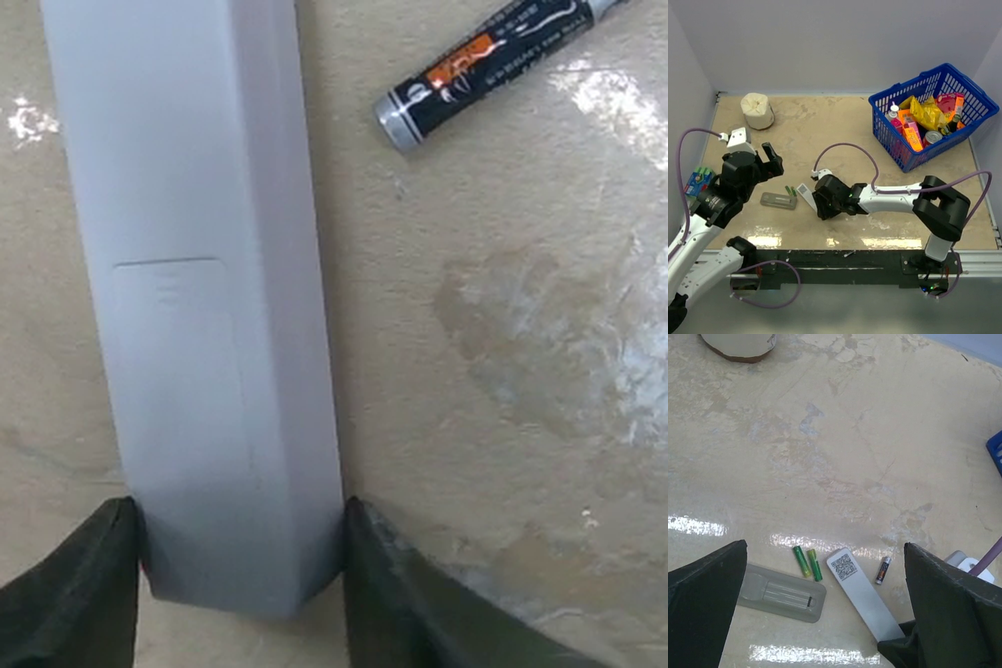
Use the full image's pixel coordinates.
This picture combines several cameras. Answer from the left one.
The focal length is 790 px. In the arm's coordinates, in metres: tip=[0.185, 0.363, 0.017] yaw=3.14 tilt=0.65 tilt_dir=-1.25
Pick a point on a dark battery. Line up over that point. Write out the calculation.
Dark battery: at (514, 43)
Spot straight below the gripper: (244, 518)
Error right in the picture: about 0.042 m
Error up in the picture: about 0.080 m
Picture right, in the arm's axes = (cos(yaw), sin(yaw)) = (cos(3.14), sin(3.14)) = (-1.000, 0.002)
Picture up, in the arm's axes = (-sin(yaw), cos(yaw)) = (-0.002, -1.000)
Move = error right * picture right + error up * picture up = 0.042 * (-1.000, 0.002) + 0.080 * (-0.002, -1.000) = (-0.042, -0.080) m
Goal = tip + move = (0.185, 0.363) + (-0.042, -0.080) = (0.143, 0.283) m
Distance to move = sqrt((-0.042)^2 + (-0.080)^2) = 0.090 m
Lined up before the move (within 0.02 m)? 0.090 >= 0.02, so no
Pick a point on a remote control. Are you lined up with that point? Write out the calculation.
Remote control: at (197, 233)
Spot straight below the gripper: (244, 518)
Error right in the picture: about -0.002 m
Error up in the picture: about 0.053 m
Picture right, in the arm's axes = (cos(yaw), sin(yaw)) = (cos(3.14), sin(3.14)) = (-1.000, 0.002)
Picture up, in the arm's axes = (-sin(yaw), cos(yaw)) = (-0.002, -1.000)
Move = error right * picture right + error up * picture up = -0.002 * (-1.000, 0.002) + 0.053 * (-0.002, -1.000) = (0.002, -0.053) m
Goal = tip + move = (0.185, 0.363) + (0.002, -0.053) = (0.187, 0.310) m
Distance to move = sqrt(0.002^2 + (-0.053)^2) = 0.053 m
Lined up (within 0.02 m)? 0.053 >= 0.02, so no
